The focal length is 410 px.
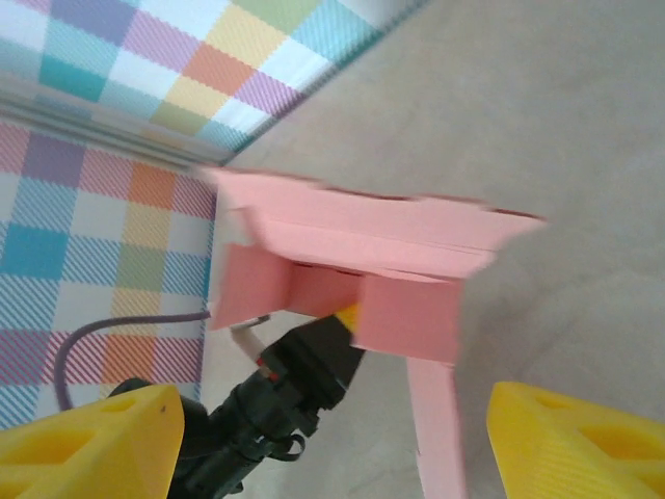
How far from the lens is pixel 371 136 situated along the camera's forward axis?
0.505m

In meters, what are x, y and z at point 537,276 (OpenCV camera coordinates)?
(0.164, 0.020, 0.318)

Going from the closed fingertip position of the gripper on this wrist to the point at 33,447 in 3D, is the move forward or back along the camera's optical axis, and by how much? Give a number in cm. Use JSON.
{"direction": "back", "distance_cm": 2.4}

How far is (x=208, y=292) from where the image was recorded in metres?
0.878

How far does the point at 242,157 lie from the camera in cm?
79.8

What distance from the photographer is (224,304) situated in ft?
0.621

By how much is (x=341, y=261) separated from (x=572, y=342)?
20.5 centimetres

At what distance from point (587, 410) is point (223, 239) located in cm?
77.4

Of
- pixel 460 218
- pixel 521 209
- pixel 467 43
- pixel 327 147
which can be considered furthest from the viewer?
pixel 327 147

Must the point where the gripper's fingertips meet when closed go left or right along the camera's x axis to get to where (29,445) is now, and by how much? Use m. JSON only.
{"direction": "left", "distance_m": 0.052}

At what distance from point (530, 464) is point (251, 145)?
0.765 meters

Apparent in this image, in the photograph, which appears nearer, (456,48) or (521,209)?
(521,209)

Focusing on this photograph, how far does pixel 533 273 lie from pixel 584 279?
37 mm

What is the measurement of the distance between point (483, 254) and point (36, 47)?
72.0cm

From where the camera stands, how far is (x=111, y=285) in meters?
0.762

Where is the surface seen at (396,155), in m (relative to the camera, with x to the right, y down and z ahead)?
(0.078, -0.109, 0.465)

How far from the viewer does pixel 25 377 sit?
0.652 metres

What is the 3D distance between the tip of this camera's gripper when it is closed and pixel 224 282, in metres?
0.109

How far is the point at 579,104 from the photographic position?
0.315m

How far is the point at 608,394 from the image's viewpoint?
0.268 meters

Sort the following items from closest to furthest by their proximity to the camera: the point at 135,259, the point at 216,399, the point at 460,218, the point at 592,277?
the point at 460,218
the point at 592,277
the point at 216,399
the point at 135,259

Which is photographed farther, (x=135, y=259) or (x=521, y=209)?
(x=135, y=259)

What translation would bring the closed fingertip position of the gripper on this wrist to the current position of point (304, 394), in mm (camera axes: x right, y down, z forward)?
(-18, 68, 200)

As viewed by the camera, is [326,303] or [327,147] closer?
[326,303]

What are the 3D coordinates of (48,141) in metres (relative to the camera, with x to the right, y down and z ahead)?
(-0.512, -0.200, 0.741)

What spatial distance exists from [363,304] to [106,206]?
2.437ft

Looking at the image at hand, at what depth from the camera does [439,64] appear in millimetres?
437
